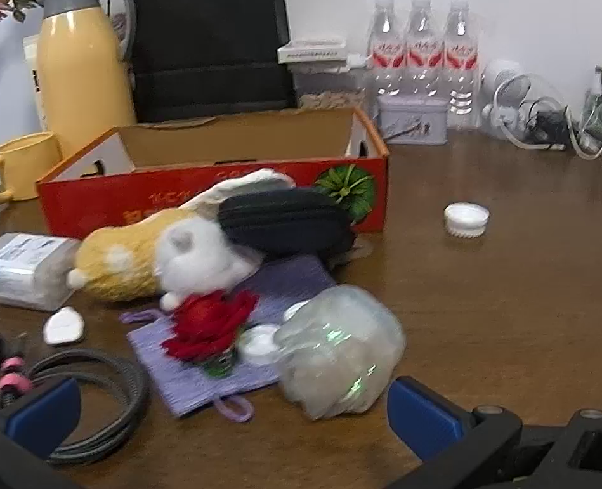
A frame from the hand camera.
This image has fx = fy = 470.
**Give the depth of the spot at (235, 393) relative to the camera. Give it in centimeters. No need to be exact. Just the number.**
24

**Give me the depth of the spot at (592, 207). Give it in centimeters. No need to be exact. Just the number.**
46

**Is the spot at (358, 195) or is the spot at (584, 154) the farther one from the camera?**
spot at (584, 154)

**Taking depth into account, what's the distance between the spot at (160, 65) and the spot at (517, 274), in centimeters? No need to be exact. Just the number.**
62

